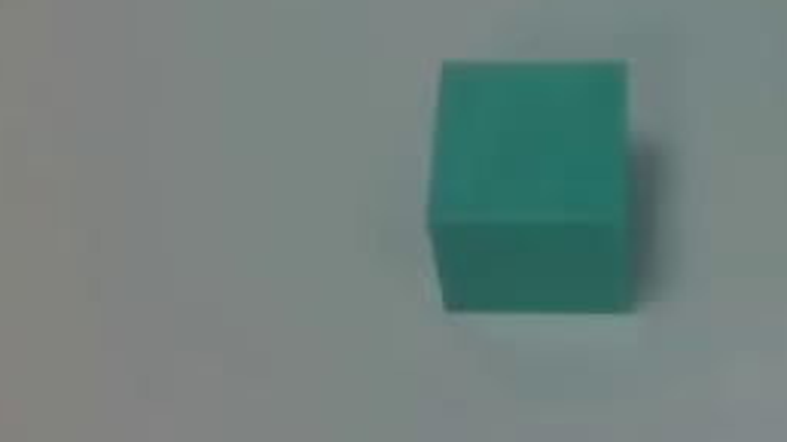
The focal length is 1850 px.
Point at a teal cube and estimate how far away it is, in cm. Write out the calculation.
Location: (529, 169)
Endpoints: (530, 62), (530, 309)
Size in the image = 309 - 62 = 247 px
Actual size ≈ 5.2 cm
Depth = focal length × actual size / size in the image = 1850 × 5.2 / 247 = 38.9 cm
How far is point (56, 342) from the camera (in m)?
0.390
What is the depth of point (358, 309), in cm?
39.6
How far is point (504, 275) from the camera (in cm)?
38.7
